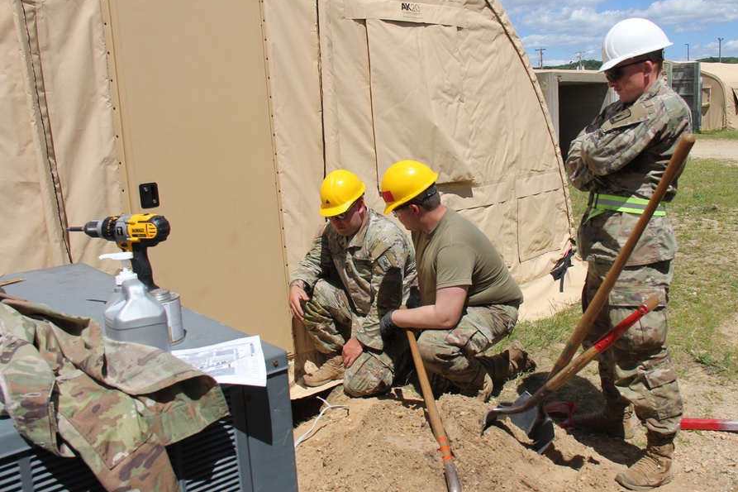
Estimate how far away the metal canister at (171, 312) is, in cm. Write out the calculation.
Edges: (159, 288), (182, 340)
Actual size ~ 17.1 cm
Apparent size = sqrt((182 - 159)**2 + (340 - 288)**2) = 57 px
Focal length ~ 640 px
Distance from the camera = focal length * actual size / apparent size = 640 * 17.1 / 57 = 192.0 cm
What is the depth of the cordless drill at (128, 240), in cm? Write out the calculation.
Edges: (72, 226), (157, 288)
Actual size ~ 32.5 cm
Apparent size = sqrt((157 - 72)**2 + (288 - 226)**2) = 105 px
Distance from the camera = focal length * actual size / apparent size = 640 * 32.5 / 105 = 198.1 cm
